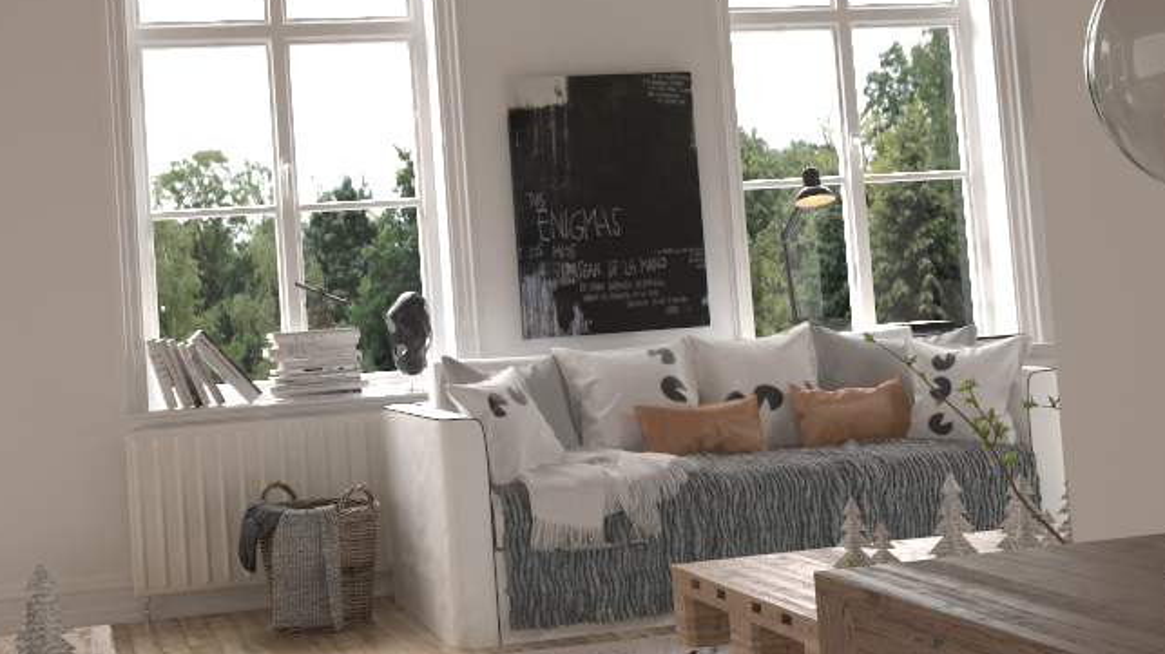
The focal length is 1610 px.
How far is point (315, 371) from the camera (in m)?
5.446
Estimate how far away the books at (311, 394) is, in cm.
543.9
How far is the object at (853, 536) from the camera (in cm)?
358.9
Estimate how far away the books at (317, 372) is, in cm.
544.8
